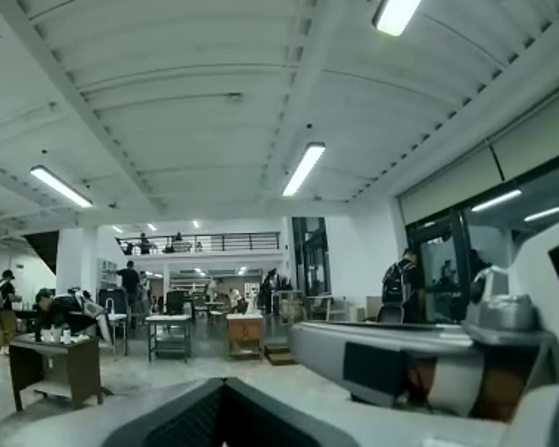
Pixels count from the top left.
Q: Tell me the distance from the camera to the dark desk at (x=53, y=369). (in m) Answer in JSON.
A: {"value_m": 1.08}
